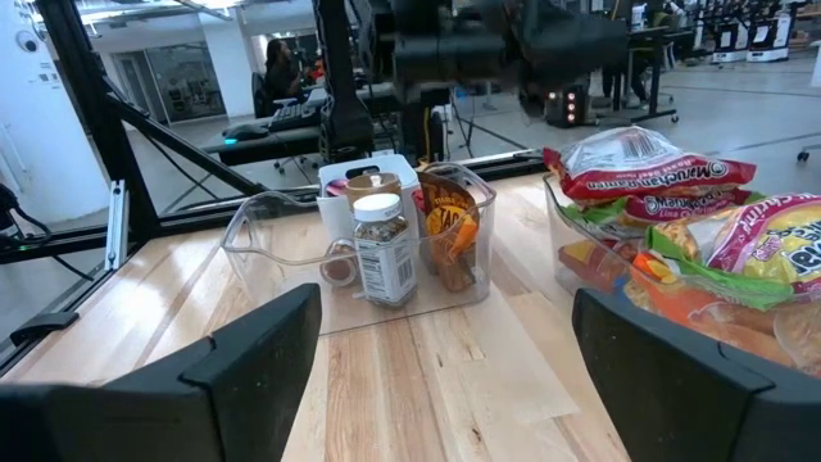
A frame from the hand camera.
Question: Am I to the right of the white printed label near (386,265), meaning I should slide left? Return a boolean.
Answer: true

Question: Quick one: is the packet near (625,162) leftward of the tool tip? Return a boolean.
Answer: false

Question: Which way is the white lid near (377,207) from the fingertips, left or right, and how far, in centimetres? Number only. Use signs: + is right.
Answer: -4.2

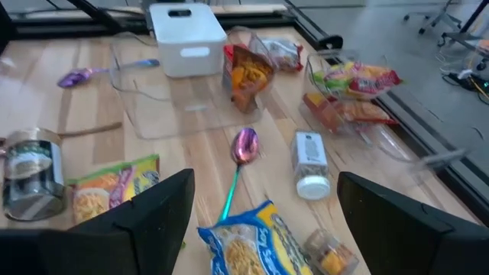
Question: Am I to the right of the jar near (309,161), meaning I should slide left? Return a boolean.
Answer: false

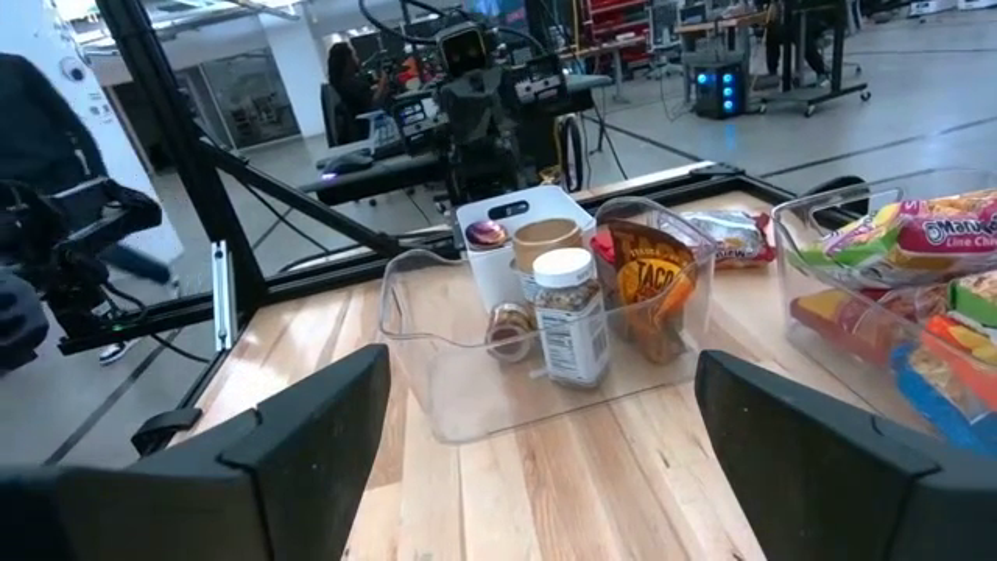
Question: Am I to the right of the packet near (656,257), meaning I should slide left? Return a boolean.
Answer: false

